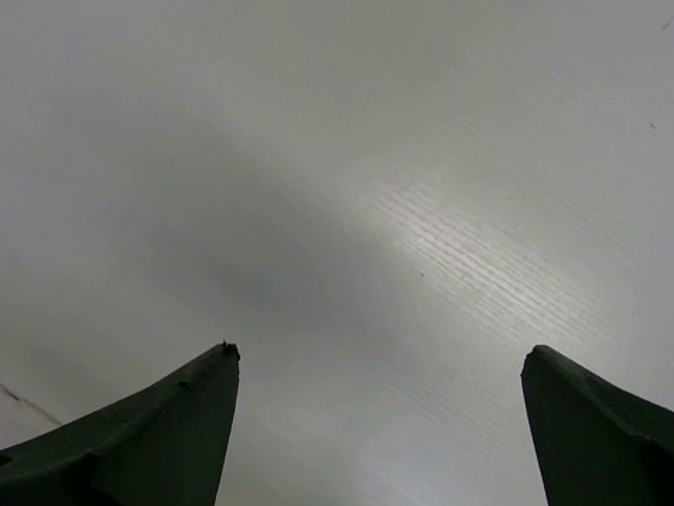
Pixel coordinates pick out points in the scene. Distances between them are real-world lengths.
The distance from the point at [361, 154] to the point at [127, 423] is 31.7 cm.
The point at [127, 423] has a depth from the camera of 9.3 cm.
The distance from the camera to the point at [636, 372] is 38.2 cm.
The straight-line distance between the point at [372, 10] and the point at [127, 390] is 31.8 cm.
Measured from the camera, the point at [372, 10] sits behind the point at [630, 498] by 30.7 cm.
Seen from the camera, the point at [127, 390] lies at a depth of 40.8 cm.
